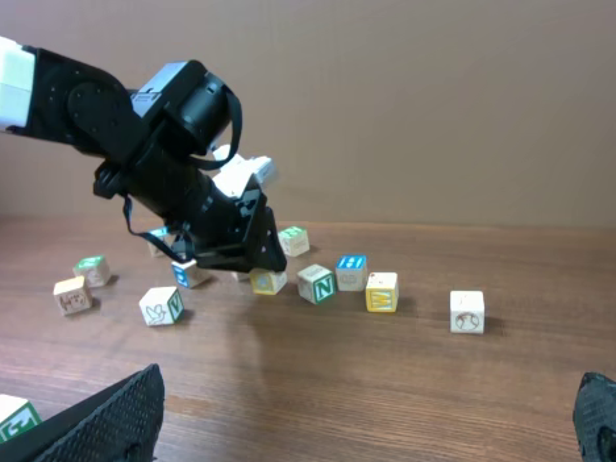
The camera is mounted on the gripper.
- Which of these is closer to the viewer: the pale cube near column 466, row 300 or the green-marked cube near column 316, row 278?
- The pale cube.
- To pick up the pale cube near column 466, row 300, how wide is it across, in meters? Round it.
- 0.03 meters.
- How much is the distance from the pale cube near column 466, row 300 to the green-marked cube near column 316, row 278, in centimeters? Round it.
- 16 centimeters.
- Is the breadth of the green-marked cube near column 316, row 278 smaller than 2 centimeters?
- No.
